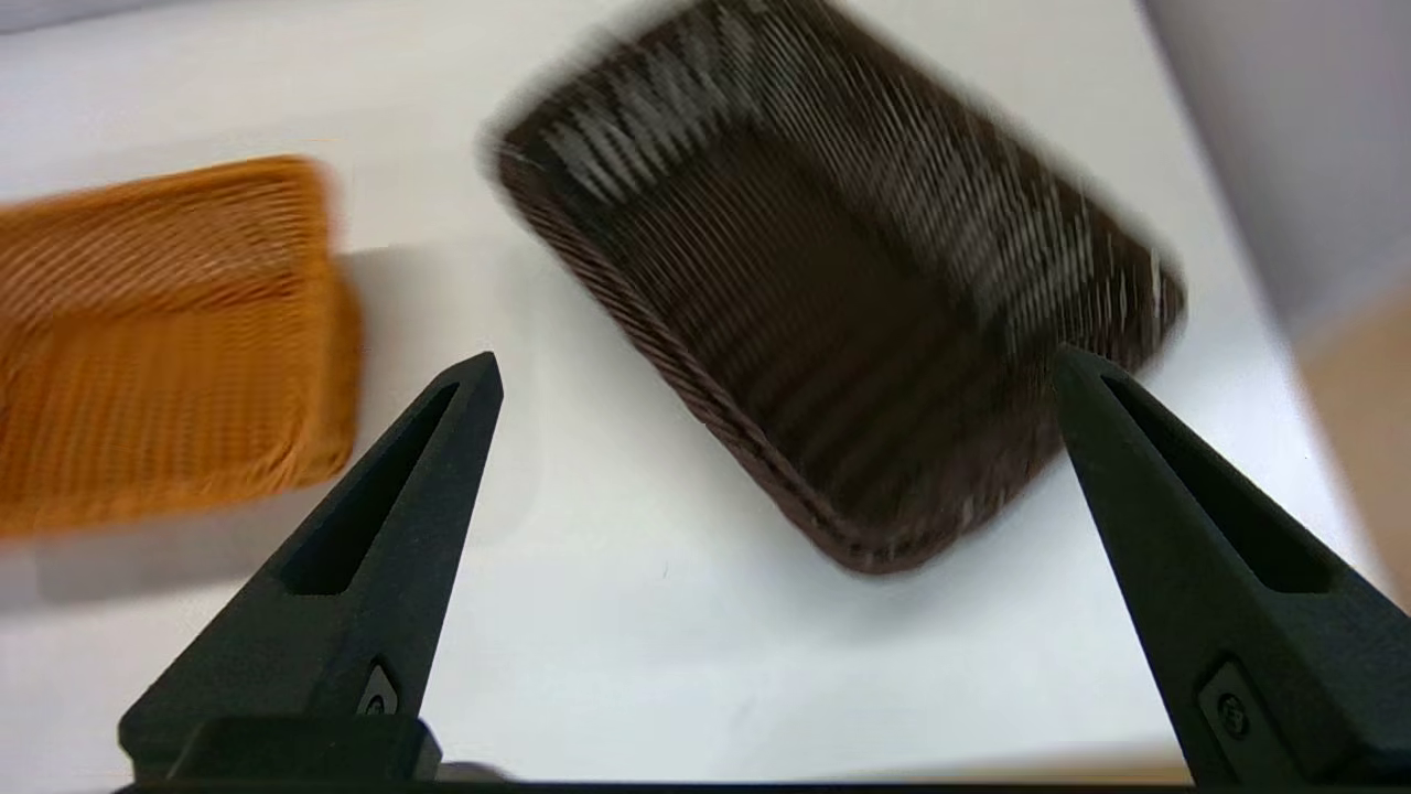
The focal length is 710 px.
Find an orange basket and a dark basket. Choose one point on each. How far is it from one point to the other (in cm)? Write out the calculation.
Orange basket: at (164, 332), depth ≈ 45.5 cm
Dark basket: at (837, 286), depth ≈ 40.6 cm
Offset across the image ≈ 42.4 cm
Depth offset = 45.5 - 40.6 = 4.9 cm
Total distance = √(offset across the image² + depth offset²) = √(42.4² + 4.9²) = 42.7 cm
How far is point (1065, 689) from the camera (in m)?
0.332
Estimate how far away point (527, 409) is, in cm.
41.3
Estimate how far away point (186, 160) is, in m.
0.504
